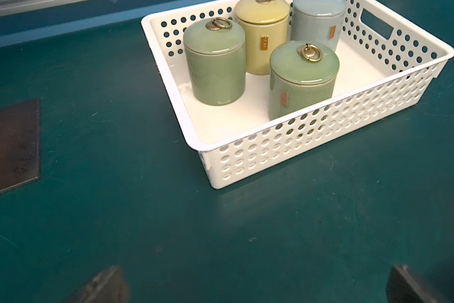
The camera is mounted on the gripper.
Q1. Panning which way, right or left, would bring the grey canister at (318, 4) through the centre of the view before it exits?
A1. Right

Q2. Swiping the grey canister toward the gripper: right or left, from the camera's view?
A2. Left

